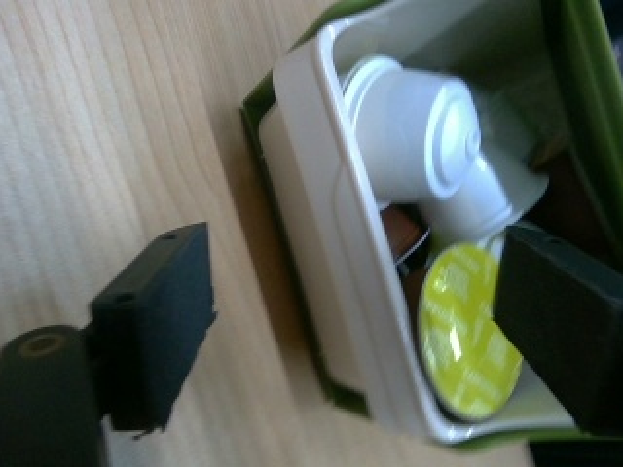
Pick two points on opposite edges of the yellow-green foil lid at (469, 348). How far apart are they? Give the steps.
Physical size ≈ 5.3 cm
Endpoints: (445, 249), (487, 417)
Size in pixels = √((487 − 445)² + (417 − 249)²) = 173 px
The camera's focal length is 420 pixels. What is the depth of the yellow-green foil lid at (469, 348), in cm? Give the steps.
Depth = focal length × physical size ÷ size in pixels = 420 × 5.3 ÷ 173 = 12.9 cm
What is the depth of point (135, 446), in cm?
11.3
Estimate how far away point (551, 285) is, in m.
0.080
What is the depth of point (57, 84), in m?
0.118
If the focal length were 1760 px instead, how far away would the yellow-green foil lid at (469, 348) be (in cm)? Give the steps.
Depth = focal length × physical size ÷ size in pixels = 1760 × 5.3 ÷ 173 = 53.9 cm
